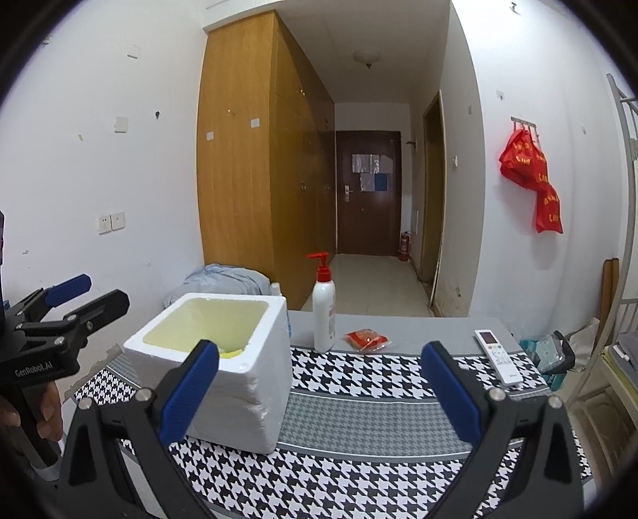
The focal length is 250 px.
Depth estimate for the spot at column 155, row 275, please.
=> Looking through the camera, the spot at column 155, row 275 is about 1.23 m away.
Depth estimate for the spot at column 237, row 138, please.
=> Looking through the camera, the spot at column 237, row 138 is about 1.36 m away.
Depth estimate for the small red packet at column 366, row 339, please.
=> Looking through the camera, the small red packet at column 366, row 339 is about 0.48 m away.
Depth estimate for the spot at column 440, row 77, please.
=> Looking through the camera, the spot at column 440, row 77 is about 1.42 m away.
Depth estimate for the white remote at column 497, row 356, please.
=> Looking through the camera, the white remote at column 497, row 356 is about 0.37 m away.
